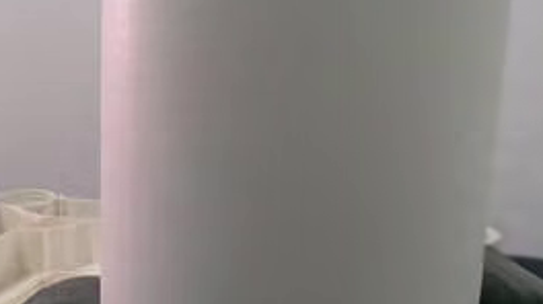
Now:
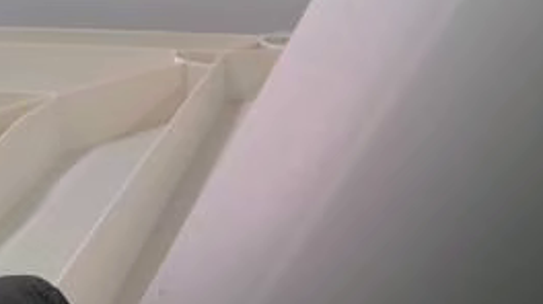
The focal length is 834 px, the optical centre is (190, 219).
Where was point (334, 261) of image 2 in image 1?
out of view
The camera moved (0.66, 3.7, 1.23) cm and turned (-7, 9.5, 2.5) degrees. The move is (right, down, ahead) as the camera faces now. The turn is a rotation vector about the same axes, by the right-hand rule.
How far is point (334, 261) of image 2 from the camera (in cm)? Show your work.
Same point in image 1: out of view, so can't triangulate
Depth by eye ≈ 5.8 cm
